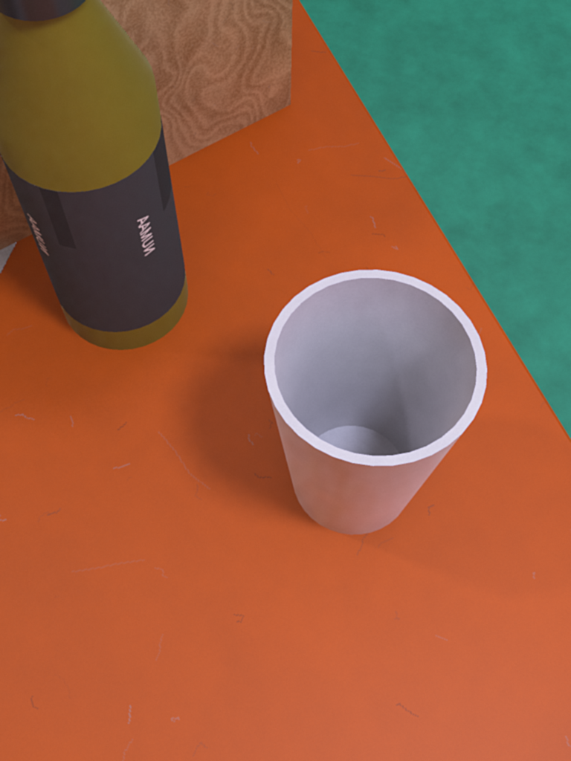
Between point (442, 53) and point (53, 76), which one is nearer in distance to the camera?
point (53, 76)

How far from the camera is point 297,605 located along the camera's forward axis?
13.11 inches

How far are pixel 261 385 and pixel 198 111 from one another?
13.1cm

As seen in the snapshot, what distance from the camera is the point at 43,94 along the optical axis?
0.262 meters

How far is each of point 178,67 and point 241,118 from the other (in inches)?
2.18

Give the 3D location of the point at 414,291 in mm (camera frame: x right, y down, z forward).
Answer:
(41, -28, 286)

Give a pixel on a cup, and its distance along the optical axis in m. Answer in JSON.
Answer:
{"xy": [370, 392], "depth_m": 0.340}

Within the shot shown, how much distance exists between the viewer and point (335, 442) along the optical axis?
0.358m

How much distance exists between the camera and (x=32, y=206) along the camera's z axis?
0.304m

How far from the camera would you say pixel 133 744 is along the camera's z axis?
31.1cm

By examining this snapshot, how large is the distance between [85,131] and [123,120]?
0.040ft

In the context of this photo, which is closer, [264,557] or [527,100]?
[264,557]

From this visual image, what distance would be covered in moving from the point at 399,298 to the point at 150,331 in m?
0.124

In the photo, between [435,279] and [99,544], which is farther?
[435,279]

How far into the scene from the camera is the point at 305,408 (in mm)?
332

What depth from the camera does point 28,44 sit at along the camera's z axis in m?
0.253

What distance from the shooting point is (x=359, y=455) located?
0.847 ft

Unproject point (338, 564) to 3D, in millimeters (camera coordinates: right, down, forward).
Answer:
(20, 69, 340)
